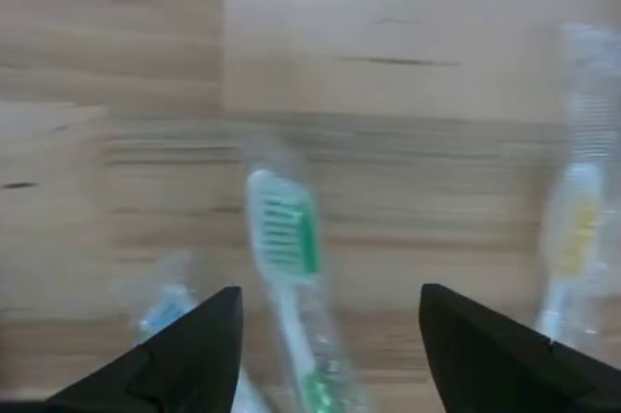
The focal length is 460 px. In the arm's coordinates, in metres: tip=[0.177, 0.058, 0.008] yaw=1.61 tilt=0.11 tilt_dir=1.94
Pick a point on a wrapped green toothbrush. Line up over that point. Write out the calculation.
Wrapped green toothbrush: at (295, 284)
Spot straight below the gripper: (321, 255)
Error right in the image ≈ -0.008 m
Error up in the image ≈ -0.009 m
Image right, in the arm's axes = (cos(yaw), sin(yaw)) = (cos(1.61), sin(1.61)) = (-0.039, 0.999)
Image up, in the arm's axes = (-sin(yaw), cos(yaw)) = (-0.999, -0.039)
Move = error right · image right + error up · image up = -0.008 · (-0.039, 0.999) + (-0.009) · (-0.999, -0.039) = (0.009, -0.008) m
New position = tip + move = (0.177, 0.058) + (0.009, -0.008) = (0.186, 0.050) m
Distance to move = √(0.009² + (-0.008)²) = 0.012 m
Lined up already (within 0.02 m)? 0.012 < 0.02, so yes
